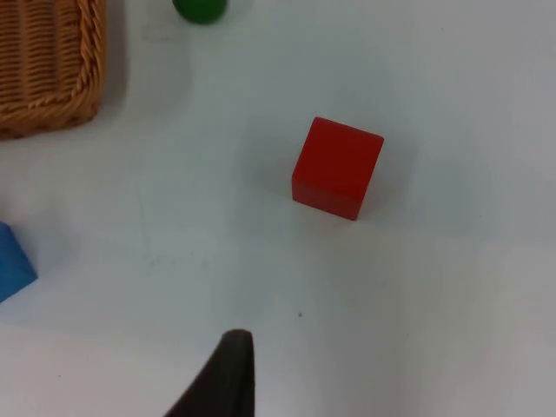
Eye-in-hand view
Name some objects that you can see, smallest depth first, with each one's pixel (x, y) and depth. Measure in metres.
red cube: [334, 170]; 0.342 m
brown wicker basket: [52, 52]; 0.416 m

